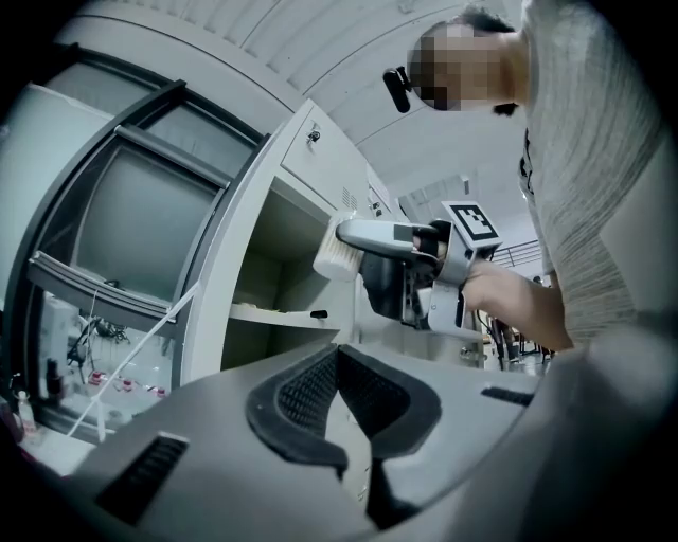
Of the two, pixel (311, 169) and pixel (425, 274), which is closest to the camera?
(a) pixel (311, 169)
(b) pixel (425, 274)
b
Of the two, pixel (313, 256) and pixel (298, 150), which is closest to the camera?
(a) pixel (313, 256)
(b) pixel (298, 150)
b
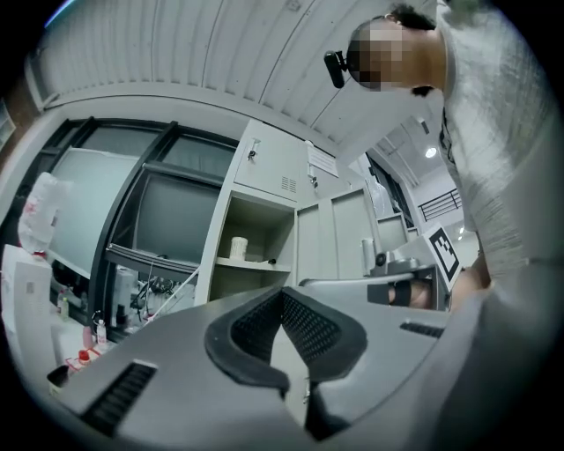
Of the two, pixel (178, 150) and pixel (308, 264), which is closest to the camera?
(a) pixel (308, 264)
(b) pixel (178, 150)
a
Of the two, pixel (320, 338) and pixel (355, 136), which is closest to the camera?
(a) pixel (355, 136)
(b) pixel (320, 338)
b
